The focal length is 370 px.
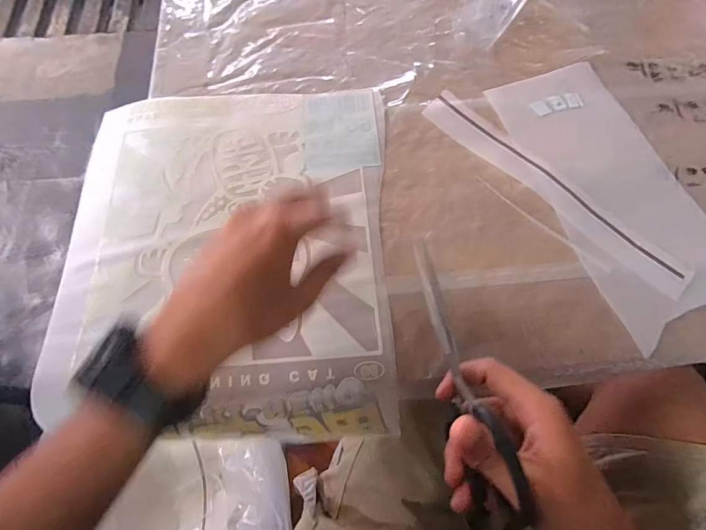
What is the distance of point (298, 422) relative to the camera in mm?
303

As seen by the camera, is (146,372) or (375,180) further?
(375,180)

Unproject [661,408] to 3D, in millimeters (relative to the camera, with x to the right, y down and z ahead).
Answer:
(315, 146, 381)

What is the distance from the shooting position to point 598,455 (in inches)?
15.26

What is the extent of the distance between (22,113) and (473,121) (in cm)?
174.1

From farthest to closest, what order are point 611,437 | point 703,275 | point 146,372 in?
point 611,437 > point 703,275 > point 146,372

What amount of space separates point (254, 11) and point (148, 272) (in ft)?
1.152

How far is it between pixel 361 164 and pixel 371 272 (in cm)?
11.6

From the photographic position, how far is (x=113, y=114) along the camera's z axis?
0.404 meters

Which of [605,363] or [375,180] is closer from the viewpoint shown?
[605,363]

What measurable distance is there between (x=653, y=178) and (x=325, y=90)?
35.1cm

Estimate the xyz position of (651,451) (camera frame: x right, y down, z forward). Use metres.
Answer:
(0.299, 0.187, 0.375)

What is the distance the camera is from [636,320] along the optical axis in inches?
12.12

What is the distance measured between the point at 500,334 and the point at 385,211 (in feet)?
0.488

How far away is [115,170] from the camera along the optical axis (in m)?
0.370

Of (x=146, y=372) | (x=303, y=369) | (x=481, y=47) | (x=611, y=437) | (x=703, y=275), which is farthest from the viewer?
(x=481, y=47)

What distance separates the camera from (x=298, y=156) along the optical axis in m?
0.376

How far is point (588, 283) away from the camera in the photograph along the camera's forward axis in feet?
1.061

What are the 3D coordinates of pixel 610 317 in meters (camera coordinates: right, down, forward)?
(0.215, 0.044, 0.311)

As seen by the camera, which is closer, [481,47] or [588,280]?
[588,280]

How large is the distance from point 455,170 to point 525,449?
254 millimetres

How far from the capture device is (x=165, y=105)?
1.316 feet

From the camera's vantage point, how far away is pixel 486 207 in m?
0.356
